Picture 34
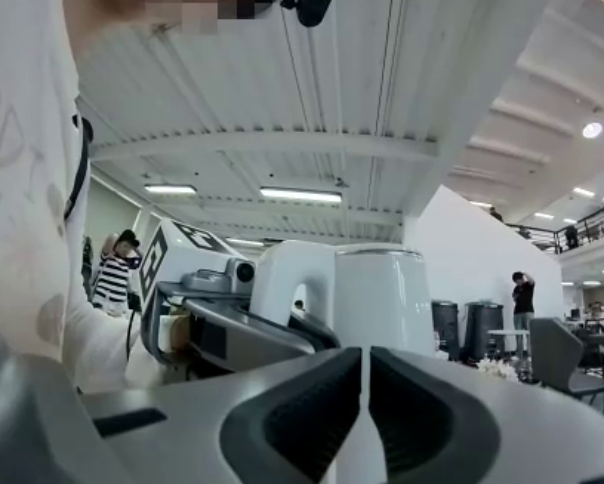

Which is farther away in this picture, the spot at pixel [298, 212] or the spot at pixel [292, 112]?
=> The spot at pixel [298, 212]
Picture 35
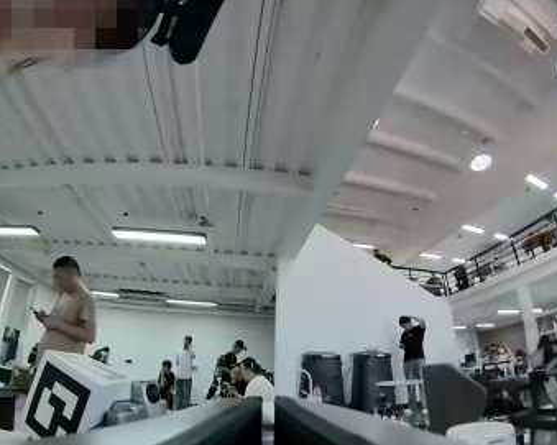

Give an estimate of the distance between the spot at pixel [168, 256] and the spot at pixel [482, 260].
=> 26.4 ft
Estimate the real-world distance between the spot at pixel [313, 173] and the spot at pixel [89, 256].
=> 13.0 ft
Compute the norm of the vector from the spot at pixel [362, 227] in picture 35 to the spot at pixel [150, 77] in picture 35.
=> 24.3 ft
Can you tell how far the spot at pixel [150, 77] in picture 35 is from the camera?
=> 5.3 ft
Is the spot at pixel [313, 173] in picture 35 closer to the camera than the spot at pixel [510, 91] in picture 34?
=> Yes
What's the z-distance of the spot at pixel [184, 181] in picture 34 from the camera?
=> 13.5 ft
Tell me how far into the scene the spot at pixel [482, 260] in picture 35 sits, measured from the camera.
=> 20.0 ft
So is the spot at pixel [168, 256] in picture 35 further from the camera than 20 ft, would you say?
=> No
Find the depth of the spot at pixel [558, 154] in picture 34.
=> 11.7 ft
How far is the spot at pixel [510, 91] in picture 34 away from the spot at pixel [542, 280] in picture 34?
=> 14.5 ft
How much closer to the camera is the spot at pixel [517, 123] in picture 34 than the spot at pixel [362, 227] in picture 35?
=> 14.3 ft
